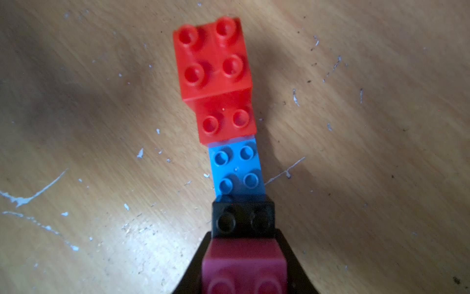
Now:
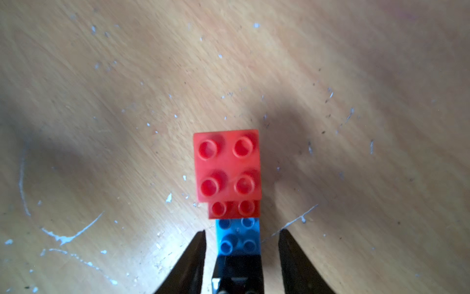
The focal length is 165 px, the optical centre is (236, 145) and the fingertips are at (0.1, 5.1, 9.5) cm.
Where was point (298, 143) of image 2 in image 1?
[282, 92]
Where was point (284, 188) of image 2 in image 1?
[267, 140]
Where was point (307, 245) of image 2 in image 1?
[292, 203]
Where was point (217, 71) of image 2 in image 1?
[196, 19]
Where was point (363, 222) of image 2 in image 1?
[354, 177]
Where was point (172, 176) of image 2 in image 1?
[145, 129]
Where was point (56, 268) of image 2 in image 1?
[10, 233]
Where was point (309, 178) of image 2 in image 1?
[294, 129]
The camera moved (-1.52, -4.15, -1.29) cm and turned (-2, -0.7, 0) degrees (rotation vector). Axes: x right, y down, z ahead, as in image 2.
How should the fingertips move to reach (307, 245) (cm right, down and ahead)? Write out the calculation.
Same point in image 1: (292, 203)
Lens distortion: small
Corrected for the turn = (292, 203) rotated by (2, 0.7, 0) degrees = (294, 197)
Shift in y = 197 - 245 = -48 px
Pixels from centre = 197 - 145 = 52 px
Depth = (focal length * move down - pixels from centre * move ahead) / shift = (165 * (-4.15) - 52 * (-1.29)) / (-48) = (-684.75 - (-67.08)) / (-48) = -617.67 / (-48) = 12.9 cm
Right of the camera ~ 5.5 cm
Down from the camera ~ 7.3 cm
Offset = (right, down, depth) - fingertips = (5.5, 7.3, 12.9) - (0.1, 5.1, 9.5) = (5.4, 2.2, 3.4) cm
Would closing now pinch that exact spot? no
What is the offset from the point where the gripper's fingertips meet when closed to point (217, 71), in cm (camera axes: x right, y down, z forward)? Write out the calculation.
Same point in image 1: (196, 19)
Lens distortion: small
Corrected for the turn = (196, 19) rotated by (2, 0.7, 0) degrees = (197, 10)
Shift in y = 10 - 71 = -61 px
Pixels from centre = 10 - 145 = -135 px
Depth = (focal length * move down - pixels from centre * move ahead) / shift = (165 * (-4.15) - (-135) * (-1.29)) / (-61) = (-684.75 - 174.15) / (-61) = -858.9 / (-61) = 14.1 cm
Right of the camera ~ -1.7 cm
Down from the camera ~ -5.9 cm
Offset = (right, down, depth) - fingertips = (-1.7, -5.9, 14.1) - (0.1, 5.1, 9.5) = (-1.8, -11.0, 4.6) cm
Would closing now pinch that exact spot? no
